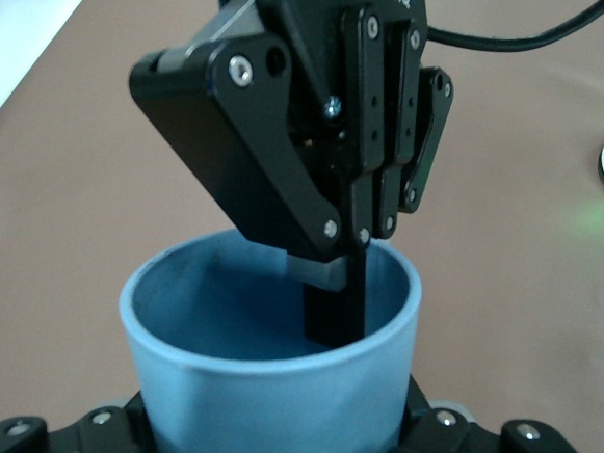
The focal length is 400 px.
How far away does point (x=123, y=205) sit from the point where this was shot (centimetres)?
58.8
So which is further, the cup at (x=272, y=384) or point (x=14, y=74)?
point (x=14, y=74)
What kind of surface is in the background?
A plain brownish surface.
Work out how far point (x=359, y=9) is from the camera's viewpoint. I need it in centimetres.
10.7
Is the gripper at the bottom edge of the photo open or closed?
It is open, with its two sides spread apart around an object.
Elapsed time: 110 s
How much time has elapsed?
110 seconds have elapsed.
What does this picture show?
A black robot gripper reaches down into a blue cup, with more black gripper parts on both sides of the cup at the bottom of the view.
